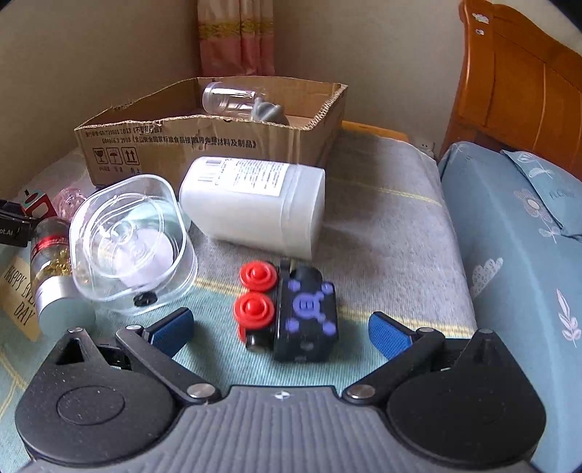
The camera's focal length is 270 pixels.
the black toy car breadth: 4.9 centimetres
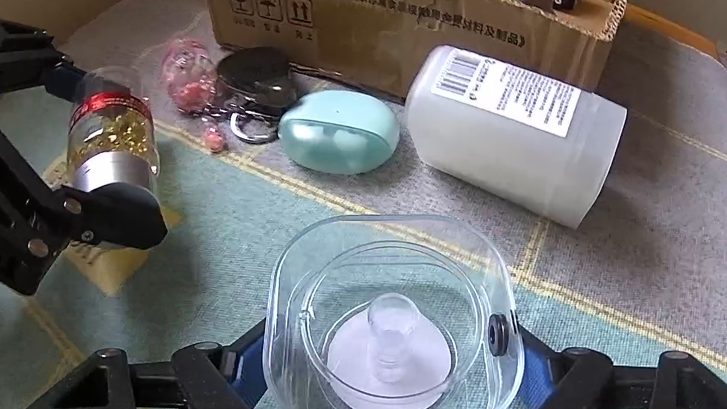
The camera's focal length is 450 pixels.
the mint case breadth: 6.0 centimetres
